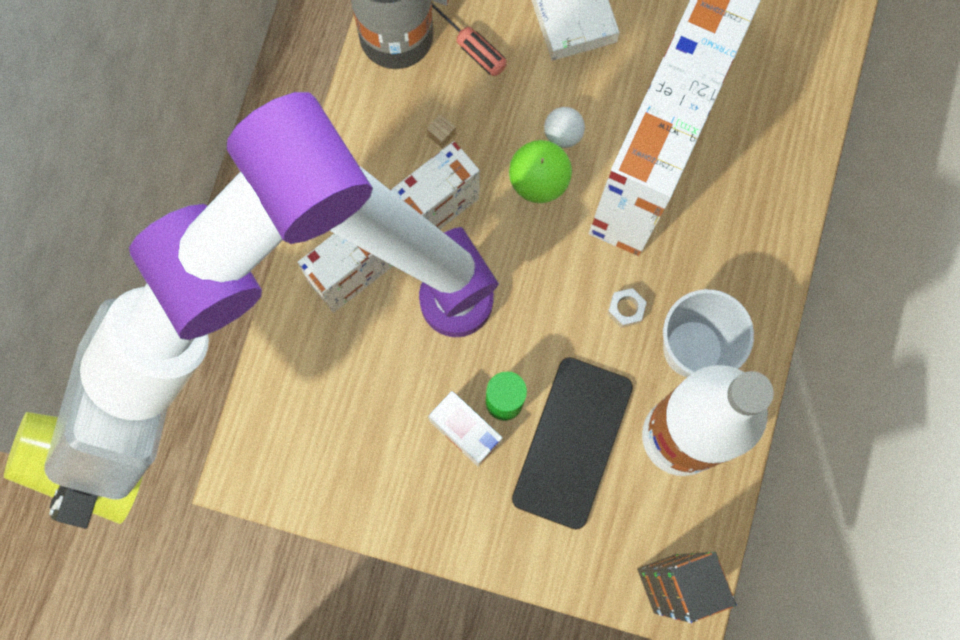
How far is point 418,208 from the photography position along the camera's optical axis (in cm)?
113.3

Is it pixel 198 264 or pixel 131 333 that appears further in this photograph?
pixel 131 333

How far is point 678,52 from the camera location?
1.047 metres

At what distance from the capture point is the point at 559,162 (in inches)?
46.59

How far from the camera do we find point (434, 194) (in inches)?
44.71

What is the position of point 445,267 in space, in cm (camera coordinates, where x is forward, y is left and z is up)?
(95.5, 2.6, 4.0)

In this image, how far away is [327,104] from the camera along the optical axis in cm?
124.8

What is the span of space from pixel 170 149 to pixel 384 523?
90.0 cm

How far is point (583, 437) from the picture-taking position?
1177mm

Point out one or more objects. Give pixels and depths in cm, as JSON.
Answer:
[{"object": "screwdriver", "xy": [478, 48], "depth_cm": 123.8}]

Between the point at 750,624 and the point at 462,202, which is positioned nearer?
the point at 462,202

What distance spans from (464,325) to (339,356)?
128mm

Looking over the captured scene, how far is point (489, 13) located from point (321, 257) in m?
0.331

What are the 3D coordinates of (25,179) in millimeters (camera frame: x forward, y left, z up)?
(1399, 511, 158)

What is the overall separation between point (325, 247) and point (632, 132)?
0.296 meters

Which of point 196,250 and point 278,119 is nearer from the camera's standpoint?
point 278,119

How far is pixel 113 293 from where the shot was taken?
178.7 centimetres

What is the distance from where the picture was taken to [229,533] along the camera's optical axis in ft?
6.609
